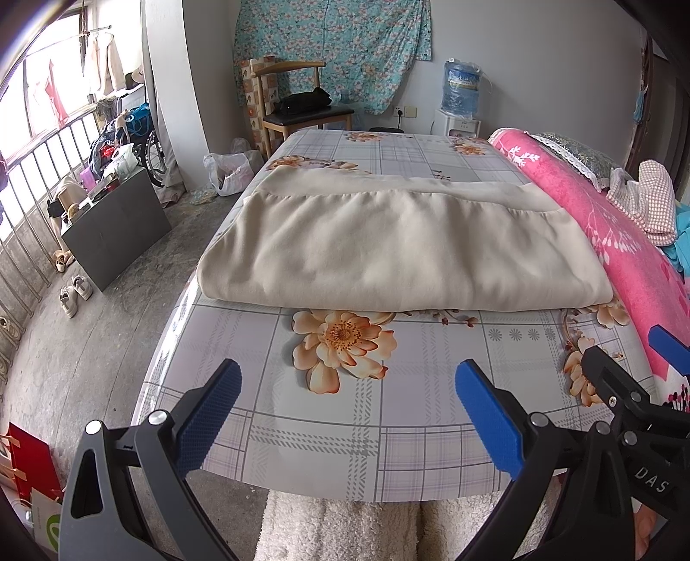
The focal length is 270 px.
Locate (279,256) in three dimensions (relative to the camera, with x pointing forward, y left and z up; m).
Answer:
(0.268, 0.068, 0.035)

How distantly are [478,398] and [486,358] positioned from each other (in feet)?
0.502

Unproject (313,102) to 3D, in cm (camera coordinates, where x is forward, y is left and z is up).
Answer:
(111.6, 16.5, 97.0)

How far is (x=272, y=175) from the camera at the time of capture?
36.7 cm

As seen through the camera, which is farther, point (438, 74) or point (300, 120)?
point (438, 74)

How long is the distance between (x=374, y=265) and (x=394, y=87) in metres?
1.793

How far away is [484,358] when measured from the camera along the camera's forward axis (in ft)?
0.693

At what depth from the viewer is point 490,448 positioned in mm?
65

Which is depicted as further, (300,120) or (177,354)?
(300,120)

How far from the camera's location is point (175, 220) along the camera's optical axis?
1271mm

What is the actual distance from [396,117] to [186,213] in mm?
1548

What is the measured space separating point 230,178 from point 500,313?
1493 millimetres

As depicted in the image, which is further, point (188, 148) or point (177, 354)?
point (188, 148)

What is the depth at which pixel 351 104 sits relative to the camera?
59.29 inches

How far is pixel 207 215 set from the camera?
126.9cm

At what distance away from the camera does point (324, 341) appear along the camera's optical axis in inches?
9.13

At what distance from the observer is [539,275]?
0.754 feet
